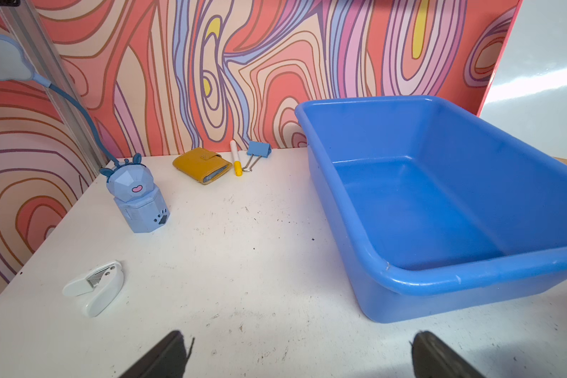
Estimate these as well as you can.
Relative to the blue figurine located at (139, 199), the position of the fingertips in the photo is lower.
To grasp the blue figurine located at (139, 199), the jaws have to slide left.
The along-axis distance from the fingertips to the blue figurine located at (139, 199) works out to 26.0 cm.
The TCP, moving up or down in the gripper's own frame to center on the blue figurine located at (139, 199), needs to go 5.9 cm down.
